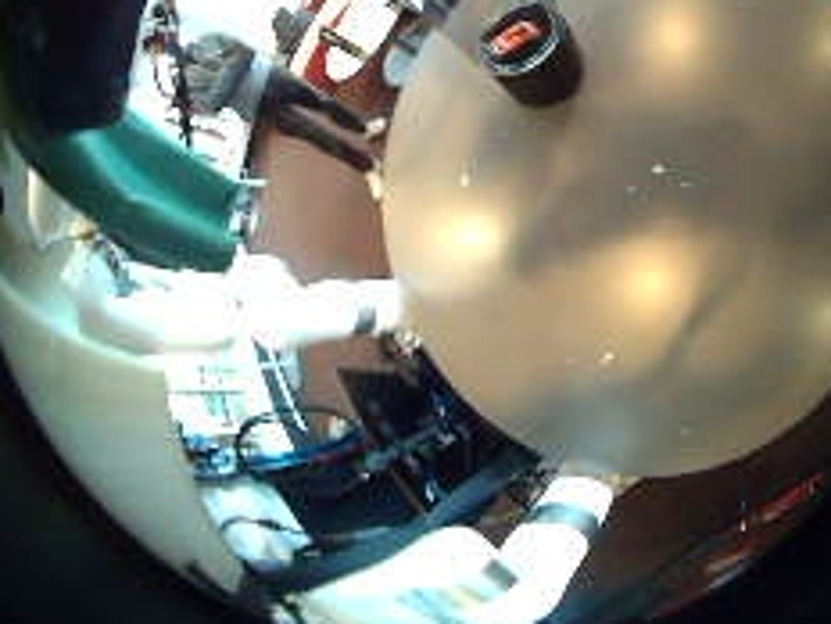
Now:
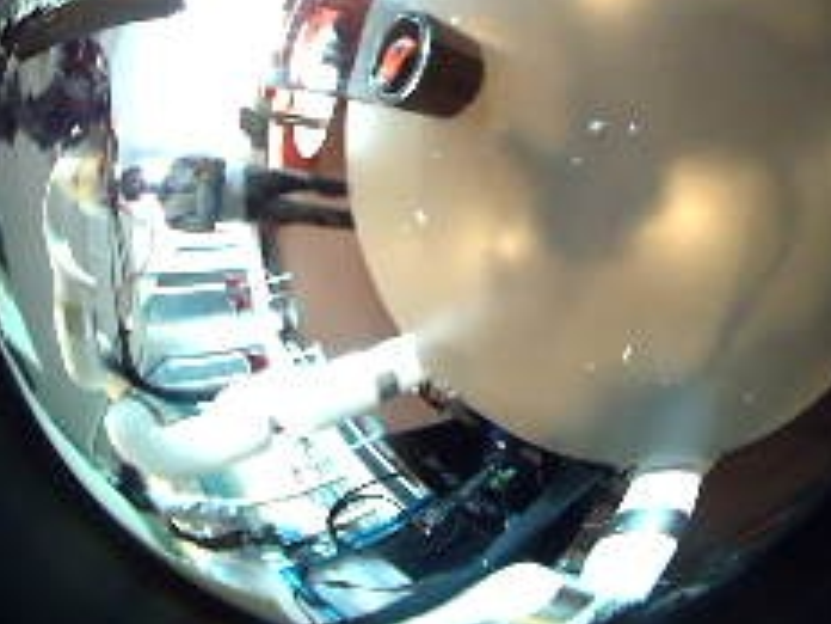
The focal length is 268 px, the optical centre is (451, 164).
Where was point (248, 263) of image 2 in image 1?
[230, 157]
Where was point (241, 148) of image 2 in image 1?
[267, 46]
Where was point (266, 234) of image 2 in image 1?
[257, 137]
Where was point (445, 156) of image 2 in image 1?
[511, 138]
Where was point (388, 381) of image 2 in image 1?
[367, 319]
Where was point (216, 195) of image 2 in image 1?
[235, 82]
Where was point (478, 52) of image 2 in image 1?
[582, 62]
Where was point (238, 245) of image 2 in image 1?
[226, 136]
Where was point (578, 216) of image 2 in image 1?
[614, 234]
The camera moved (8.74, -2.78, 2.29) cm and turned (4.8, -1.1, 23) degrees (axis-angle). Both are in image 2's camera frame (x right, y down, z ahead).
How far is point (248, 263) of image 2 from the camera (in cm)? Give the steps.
In image 1: (230, 157)
Lens distortion: too large to triangulate
Estimated depth: about 394.2 cm
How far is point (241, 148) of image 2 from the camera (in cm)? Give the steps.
In image 1: (267, 46)
Lens distortion: too large to triangulate
Estimated depth: about 387.0 cm
